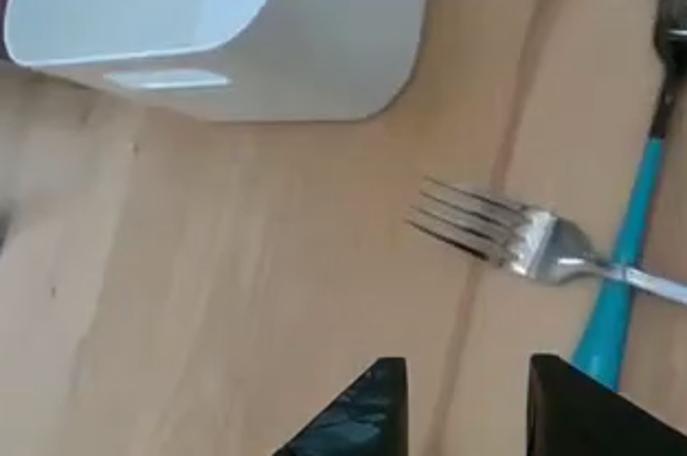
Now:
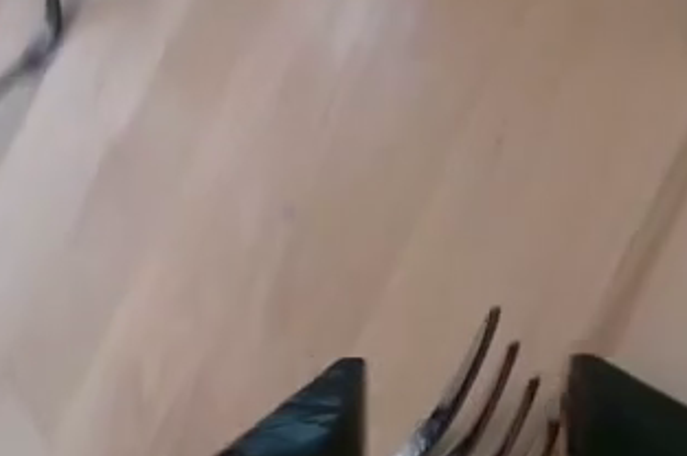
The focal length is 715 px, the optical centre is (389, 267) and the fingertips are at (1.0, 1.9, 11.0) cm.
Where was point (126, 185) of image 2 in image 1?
[103, 363]
